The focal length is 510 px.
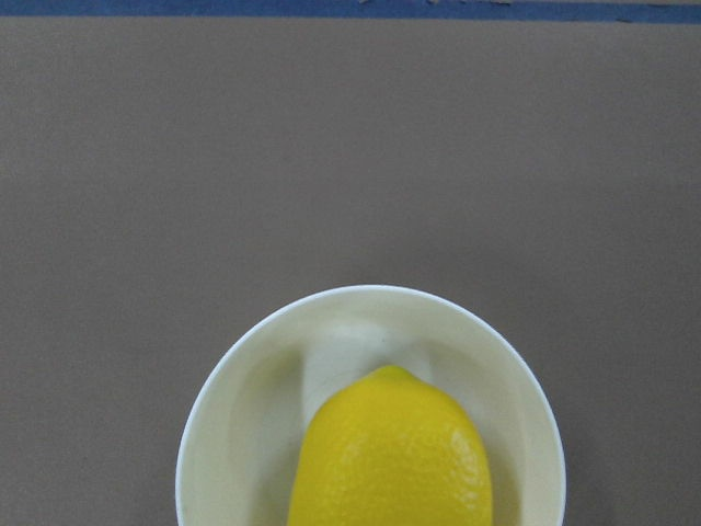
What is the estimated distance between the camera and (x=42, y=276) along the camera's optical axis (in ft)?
0.697

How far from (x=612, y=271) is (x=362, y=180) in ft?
0.370

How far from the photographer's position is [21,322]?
0.210 meters

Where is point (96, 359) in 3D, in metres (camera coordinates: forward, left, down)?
(0.208, 0.104, 0.039)

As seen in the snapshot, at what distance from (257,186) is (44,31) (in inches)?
4.79

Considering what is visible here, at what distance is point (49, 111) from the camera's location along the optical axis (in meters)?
0.222

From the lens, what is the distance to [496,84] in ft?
0.740

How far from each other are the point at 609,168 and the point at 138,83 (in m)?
0.210

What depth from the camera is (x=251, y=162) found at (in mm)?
220

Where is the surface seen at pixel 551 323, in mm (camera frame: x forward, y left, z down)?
(211, -83, 24)

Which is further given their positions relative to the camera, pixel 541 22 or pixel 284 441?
pixel 541 22

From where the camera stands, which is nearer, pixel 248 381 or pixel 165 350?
pixel 248 381

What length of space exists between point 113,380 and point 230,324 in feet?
0.171

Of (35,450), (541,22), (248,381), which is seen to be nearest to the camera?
(248,381)

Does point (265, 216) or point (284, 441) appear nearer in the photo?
point (284, 441)

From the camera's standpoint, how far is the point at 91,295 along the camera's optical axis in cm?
21.1

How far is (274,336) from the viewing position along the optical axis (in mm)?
178

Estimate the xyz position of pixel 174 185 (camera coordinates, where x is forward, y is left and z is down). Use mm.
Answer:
(218, 75, -34)

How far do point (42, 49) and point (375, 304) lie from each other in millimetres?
189

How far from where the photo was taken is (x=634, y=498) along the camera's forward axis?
201 millimetres

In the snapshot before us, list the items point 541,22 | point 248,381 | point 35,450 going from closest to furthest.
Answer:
point 248,381 → point 35,450 → point 541,22

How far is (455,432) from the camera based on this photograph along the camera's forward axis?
16.2cm

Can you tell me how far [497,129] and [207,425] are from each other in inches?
6.61
